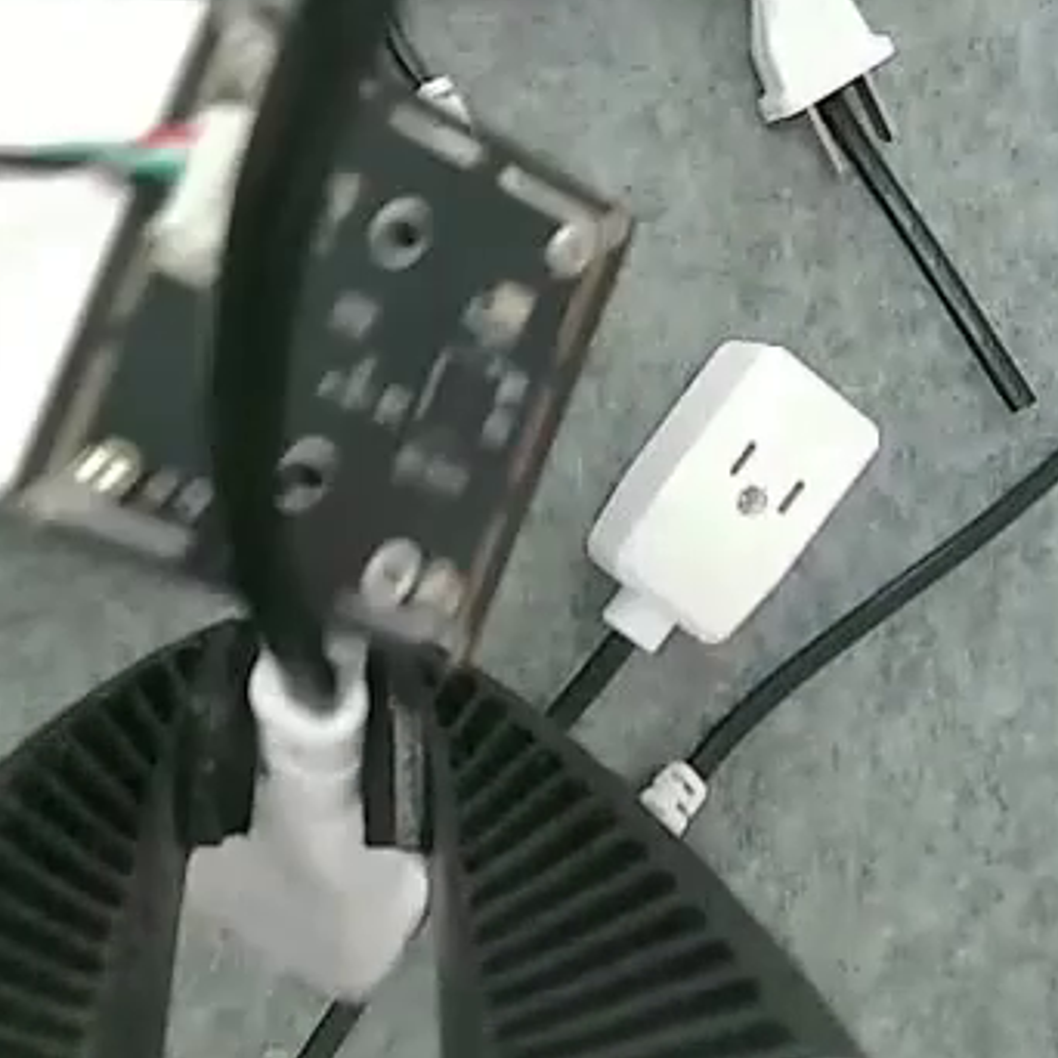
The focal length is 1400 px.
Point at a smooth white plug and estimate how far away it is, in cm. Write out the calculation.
Position in the image: (759, 453)
Edge pixels: (625, 632), (815, 376)
Apparent size = sqrt((815 - 625)**2 + (632 - 376)**2) = 319 px
True size ~ 5.7 cm
Distance = focal length * true size / apparent size = 1400 * 5.7 / 319 = 25.0 cm
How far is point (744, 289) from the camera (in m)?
0.278
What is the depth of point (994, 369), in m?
0.296
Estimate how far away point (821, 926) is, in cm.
28.2
